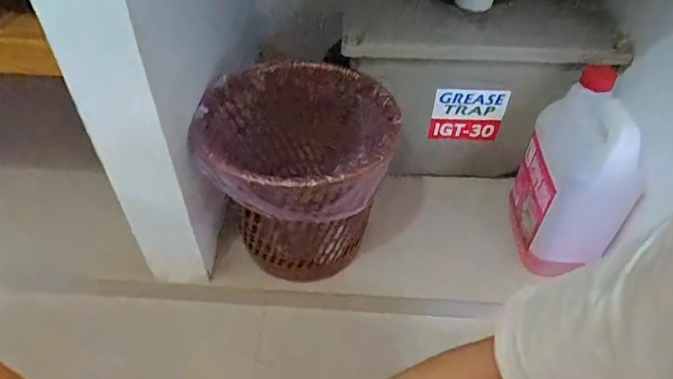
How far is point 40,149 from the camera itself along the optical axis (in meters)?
0.722

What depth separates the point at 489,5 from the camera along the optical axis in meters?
0.646

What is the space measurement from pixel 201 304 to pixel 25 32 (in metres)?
0.474

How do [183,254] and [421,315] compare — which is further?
[421,315]

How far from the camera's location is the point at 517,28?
0.599m

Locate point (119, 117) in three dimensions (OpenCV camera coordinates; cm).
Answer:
(-23.9, -7.9, 55.2)

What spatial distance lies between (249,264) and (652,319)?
65.8 centimetres

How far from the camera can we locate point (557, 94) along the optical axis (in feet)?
2.528

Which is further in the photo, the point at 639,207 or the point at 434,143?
the point at 434,143

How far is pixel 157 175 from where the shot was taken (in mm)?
622

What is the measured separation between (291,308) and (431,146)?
14.59 inches

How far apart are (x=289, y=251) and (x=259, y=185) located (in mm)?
173

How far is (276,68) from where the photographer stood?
78.6 cm

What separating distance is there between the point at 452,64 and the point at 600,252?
0.350 m

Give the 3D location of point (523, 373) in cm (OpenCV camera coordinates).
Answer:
(11.9, 11.7, 32.0)

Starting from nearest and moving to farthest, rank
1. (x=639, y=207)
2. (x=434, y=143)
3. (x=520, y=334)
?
(x=520, y=334) → (x=639, y=207) → (x=434, y=143)

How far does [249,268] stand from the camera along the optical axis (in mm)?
821

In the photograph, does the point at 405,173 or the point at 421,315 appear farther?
the point at 405,173

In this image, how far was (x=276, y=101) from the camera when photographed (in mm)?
808

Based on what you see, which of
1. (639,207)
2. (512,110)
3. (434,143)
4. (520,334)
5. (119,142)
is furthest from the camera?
(434,143)

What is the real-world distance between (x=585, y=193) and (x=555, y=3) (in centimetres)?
25.5

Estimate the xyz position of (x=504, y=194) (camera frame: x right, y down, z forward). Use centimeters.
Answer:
(33.9, 1.0, 101.4)

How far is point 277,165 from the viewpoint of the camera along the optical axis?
2.994 ft
